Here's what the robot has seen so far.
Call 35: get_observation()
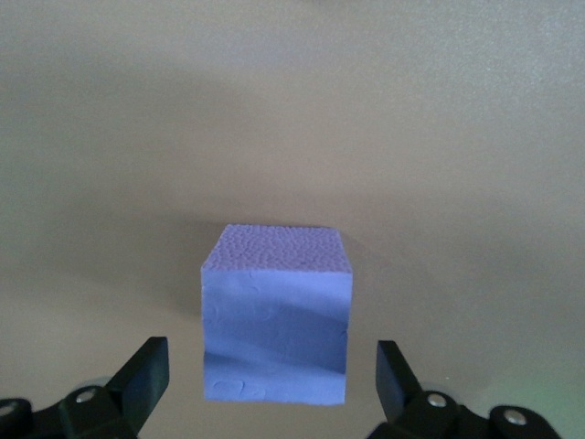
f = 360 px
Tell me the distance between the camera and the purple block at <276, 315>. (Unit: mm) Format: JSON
{"answer_mm": 137}
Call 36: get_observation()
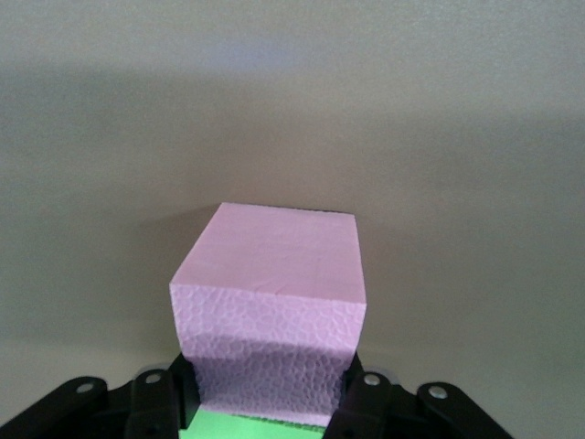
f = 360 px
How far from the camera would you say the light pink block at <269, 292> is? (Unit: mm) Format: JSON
{"answer_mm": 105}
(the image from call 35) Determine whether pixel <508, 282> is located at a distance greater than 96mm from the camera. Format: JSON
{"answer": true}
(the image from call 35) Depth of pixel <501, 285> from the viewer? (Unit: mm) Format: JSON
{"answer_mm": 196}
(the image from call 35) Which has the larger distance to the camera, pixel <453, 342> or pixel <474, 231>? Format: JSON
{"answer": "pixel <453, 342>"}
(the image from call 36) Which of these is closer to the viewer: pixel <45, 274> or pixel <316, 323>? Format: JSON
{"answer": "pixel <316, 323>"}
